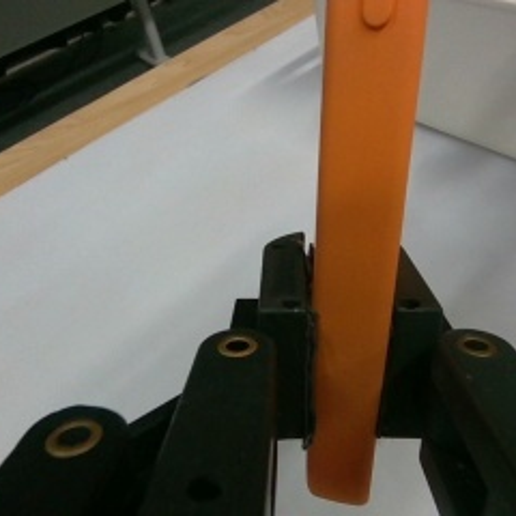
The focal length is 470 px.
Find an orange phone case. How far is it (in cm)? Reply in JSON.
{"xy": [375, 26], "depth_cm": 6.1}
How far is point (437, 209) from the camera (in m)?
0.278
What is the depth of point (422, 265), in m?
0.253
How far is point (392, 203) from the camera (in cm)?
7.1
